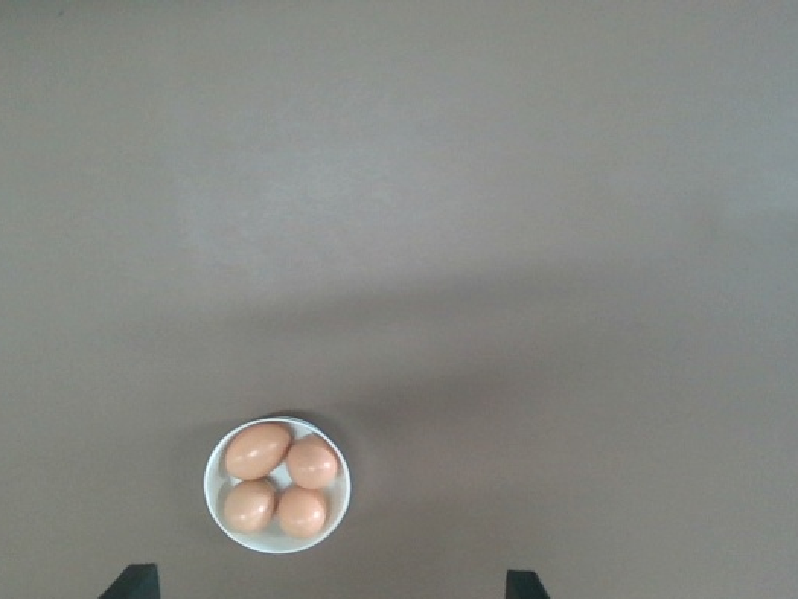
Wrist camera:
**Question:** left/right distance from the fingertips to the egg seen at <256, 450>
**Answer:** 8.5 cm to the left.

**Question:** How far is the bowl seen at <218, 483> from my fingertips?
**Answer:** Roughly 36.1 cm.

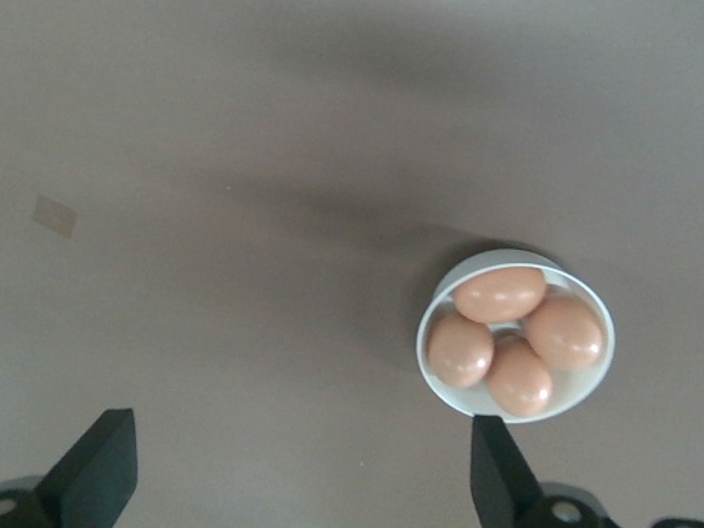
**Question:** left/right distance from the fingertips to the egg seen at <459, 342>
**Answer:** 8.3 cm to the right.

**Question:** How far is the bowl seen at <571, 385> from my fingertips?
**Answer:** Roughly 26.5 cm.

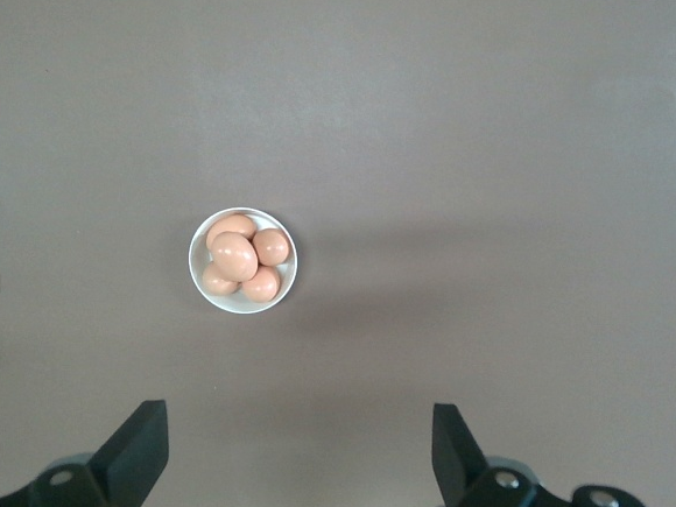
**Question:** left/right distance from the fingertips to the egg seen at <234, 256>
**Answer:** 9.2 cm to the left.

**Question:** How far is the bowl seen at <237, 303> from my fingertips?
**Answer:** Roughly 36.2 cm.

